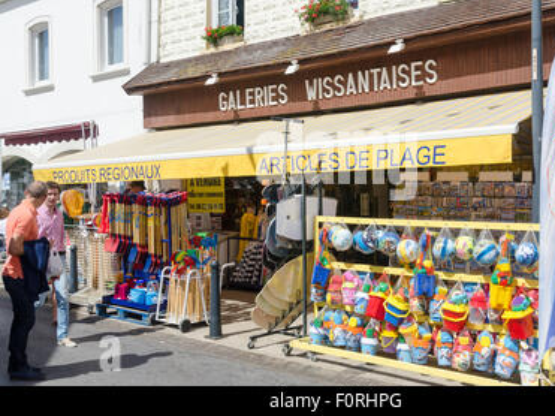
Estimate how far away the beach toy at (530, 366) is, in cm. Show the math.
Endpoints: (524, 342), (524, 385)
Physical size ≈ 35.7 cm
Size in the image = 385 − 342 = 43 px
Focal length ≈ 640 px
Depth = focal length × physical size / size in the image = 640 × 35.7 / 43 = 531.3 cm
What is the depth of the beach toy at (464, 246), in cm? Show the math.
Endpoints: (464, 235), (464, 260)
Physical size ≈ 21.9 cm
Size in the image = 260 − 235 = 25 px
Depth = focal length × physical size / size in the image = 640 × 21.9 / 25 = 560.6 cm
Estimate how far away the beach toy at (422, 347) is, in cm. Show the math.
Endpoints: (421, 334), (421, 364)
Physical size ≈ 27.3 cm
Size in the image = 364 − 334 = 30 px
Depth = focal length × physical size / size in the image = 640 × 27.3 / 30 = 582.4 cm
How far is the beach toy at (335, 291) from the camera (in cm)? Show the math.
Endpoints: (335, 271), (334, 306)
Physical size ≈ 35.1 cm
Size in the image = √((335 − 334)² + (306 − 271)²) = 35 px
Depth = focal length × physical size / size in the image = 640 × 35.1 / 35 = 641.8 cm
